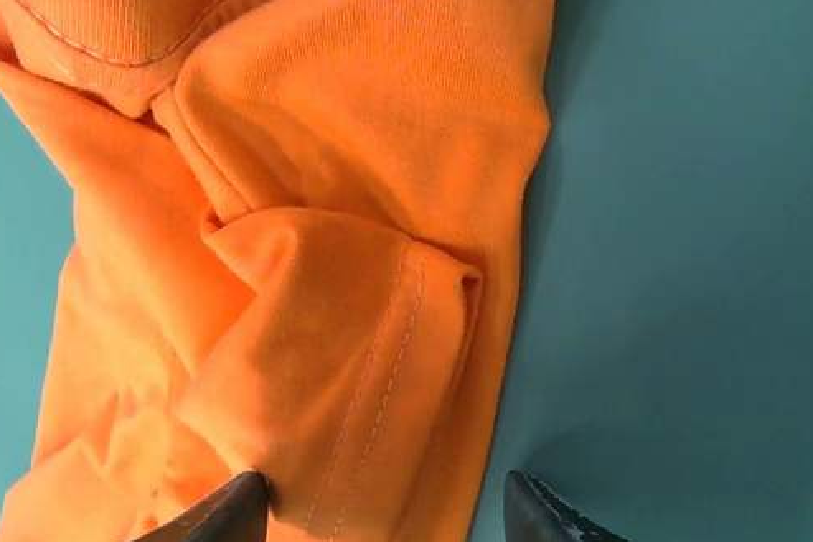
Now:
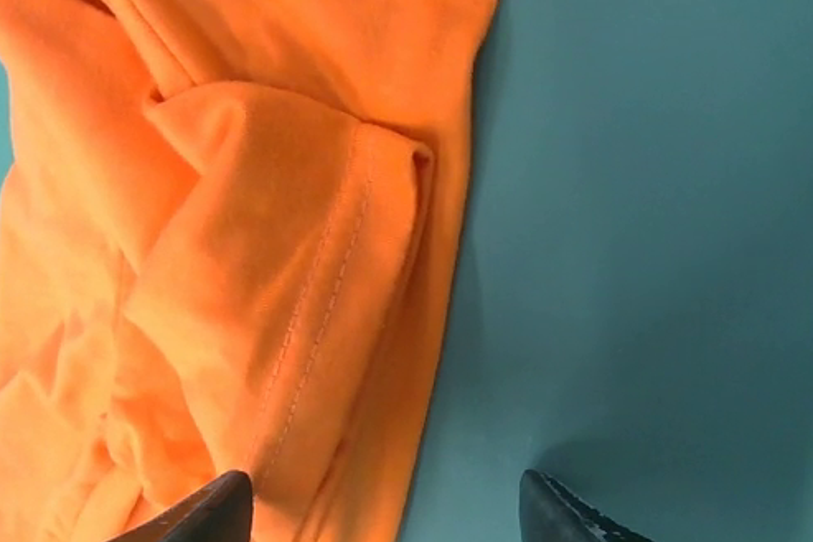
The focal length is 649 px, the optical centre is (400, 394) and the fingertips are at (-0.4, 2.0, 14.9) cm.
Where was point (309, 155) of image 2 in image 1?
[360, 274]
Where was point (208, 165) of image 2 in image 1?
[262, 285]
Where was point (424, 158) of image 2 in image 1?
[473, 280]
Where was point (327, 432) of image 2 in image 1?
out of view
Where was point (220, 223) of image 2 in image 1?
[271, 342]
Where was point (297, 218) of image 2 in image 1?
[347, 334]
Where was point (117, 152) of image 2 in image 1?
[175, 267]
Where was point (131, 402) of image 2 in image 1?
[181, 484]
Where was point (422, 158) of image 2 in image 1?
[471, 280]
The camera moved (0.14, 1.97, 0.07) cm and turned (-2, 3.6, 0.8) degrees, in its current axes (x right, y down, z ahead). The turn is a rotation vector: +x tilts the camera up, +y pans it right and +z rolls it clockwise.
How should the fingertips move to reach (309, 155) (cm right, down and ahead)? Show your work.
Same point in image 1: (360, 274)
Lens distortion: small
Without the rotation = (360, 274) rotated by (2, -3.6, -0.8) degrees = (317, 250)
Shift in y = 250 - 155 = 95 px
Pixels from centre = 250 - 394 = -144 px
Depth = (focal length * move down - pixels from centre * move ahead) / shift = (649 * 1.97 - (-144) * 0.07) / 95 = (1278.53 - (-10.08)) / 95 = 1288.61 / 95 = 13.6 cm
Right of the camera = (x - centre x) * depth / focal length = (309 - 400) * 13.6 / 649 = -1.9 cm
Down from the camera = (y - centre y) * depth / focal length = (155 - 394) * 13.6 / 649 = -5.0 cm
Offset = (right, down, depth) - fingertips = (-1.9, -5.0, 13.6) - (-0.4, 2.0, 14.9) = (-1.5, -7.0, -1.3) cm
Would the fingertips close on that exact spot? no
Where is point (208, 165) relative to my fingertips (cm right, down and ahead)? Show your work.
Same point in image 1: (262, 285)
Lens distortion: small
Without the rotation = (262, 285) rotated by (2, -3.6, -0.8) degrees = (216, 262)
Shift in y = 262 - 165 = 97 px
Pixels from centre = 262 - 394 = -132 px
Depth = (focal length * move down - pixels from centre * move ahead) / shift = (649 * 1.97 - (-132) * 0.07) / 97 = (1278.53 - (-9.24)) / 97 = 1287.77 / 97 = 13.3 cm
Right of the camera = (x - centre x) * depth / focal length = (208 - 400) * 13.3 / 649 = -3.9 cm
Down from the camera = (y - centre y) * depth / focal length = (165 - 394) * 13.3 / 649 = -4.7 cm
Offset = (right, down, depth) - fingertips = (-3.9, -4.7, 13.3) - (-0.4, 2.0, 14.9) = (-3.5, -6.7, -1.6) cm
Would the fingertips close on that exact spot? no
